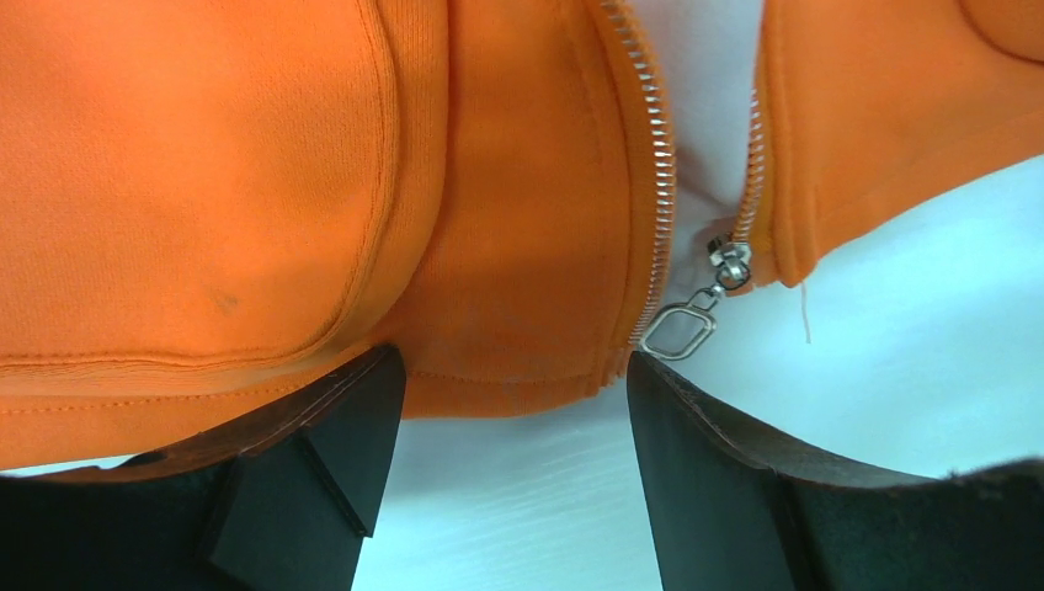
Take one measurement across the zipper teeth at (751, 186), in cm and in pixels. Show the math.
Real span ≈ 3.3 cm
Opposite edges: (744, 241), (761, 113)
Apparent span = √((761 - 744)² + (241 - 113)²) = 129 px
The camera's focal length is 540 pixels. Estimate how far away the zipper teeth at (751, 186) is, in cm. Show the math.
Depth = focal length · real span / apparent span = 540 · 3.3 / 129 = 13.8 cm
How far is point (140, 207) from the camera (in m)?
0.119
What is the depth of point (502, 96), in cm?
11.8
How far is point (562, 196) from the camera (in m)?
0.126
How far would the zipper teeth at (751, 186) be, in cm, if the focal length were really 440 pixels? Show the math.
Depth = focal length · real span / apparent span = 440 · 3.3 / 129 = 11.3 cm
